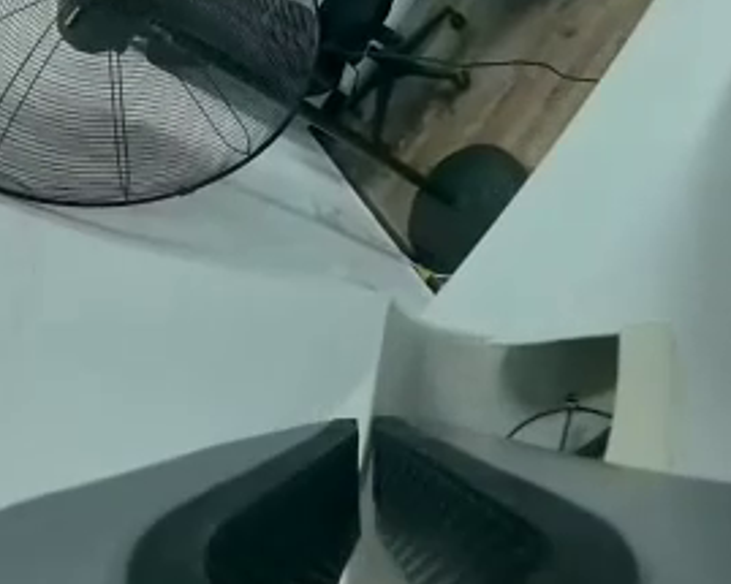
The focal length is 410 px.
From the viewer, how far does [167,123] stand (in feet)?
1.867

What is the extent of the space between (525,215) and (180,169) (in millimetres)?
517

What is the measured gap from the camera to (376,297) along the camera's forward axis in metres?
0.830

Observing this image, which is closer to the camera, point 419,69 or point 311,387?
point 311,387

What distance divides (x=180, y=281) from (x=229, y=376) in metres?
0.151

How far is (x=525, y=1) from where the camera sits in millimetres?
1165

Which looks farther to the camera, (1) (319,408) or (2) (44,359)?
(1) (319,408)

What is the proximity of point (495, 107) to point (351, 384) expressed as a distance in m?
1.035

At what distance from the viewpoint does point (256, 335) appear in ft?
1.688

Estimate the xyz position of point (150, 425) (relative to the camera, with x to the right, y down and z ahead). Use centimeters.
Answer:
(-18.3, 12.0, 32.8)

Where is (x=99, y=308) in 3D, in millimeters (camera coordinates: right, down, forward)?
(-273, 24, 379)

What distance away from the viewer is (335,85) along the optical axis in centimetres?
127.0

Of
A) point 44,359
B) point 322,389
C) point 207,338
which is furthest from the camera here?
point 322,389

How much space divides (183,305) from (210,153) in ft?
0.836

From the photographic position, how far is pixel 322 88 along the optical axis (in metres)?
1.269

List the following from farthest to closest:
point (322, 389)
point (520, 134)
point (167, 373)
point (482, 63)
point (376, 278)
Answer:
1. point (482, 63)
2. point (520, 134)
3. point (376, 278)
4. point (322, 389)
5. point (167, 373)

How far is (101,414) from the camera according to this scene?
30.3cm

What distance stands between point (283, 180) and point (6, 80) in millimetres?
724

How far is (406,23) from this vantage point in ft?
5.393

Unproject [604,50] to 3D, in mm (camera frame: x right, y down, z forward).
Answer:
(681, -652, 932)

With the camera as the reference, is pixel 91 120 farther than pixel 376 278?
No

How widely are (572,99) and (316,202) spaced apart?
2.530 ft

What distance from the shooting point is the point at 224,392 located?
41.1 cm
